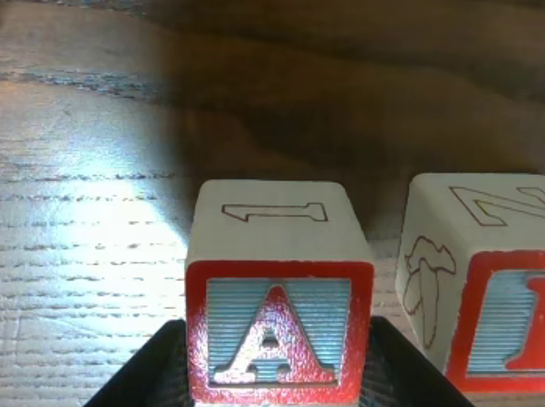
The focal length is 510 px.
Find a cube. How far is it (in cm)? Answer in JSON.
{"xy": [519, 270], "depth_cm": 7.9}
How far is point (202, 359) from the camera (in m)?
0.081
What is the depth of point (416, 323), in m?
0.099
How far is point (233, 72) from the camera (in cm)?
9.6
